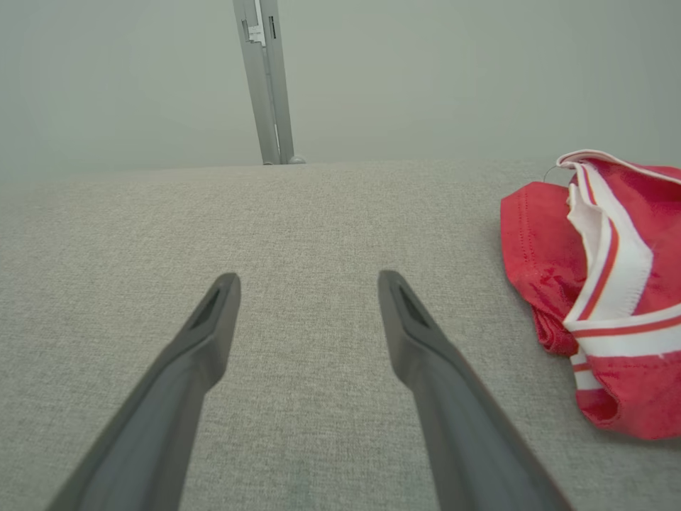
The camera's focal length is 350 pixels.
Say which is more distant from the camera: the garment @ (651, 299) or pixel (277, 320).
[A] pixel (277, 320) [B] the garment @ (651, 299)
[A]
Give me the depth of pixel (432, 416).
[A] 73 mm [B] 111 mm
[A]
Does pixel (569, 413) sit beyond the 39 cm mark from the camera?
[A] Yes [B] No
[B]
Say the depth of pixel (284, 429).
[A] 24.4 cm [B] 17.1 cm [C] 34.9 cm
[B]
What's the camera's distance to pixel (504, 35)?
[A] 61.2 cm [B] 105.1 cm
[A]
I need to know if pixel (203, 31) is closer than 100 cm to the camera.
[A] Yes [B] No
[A]
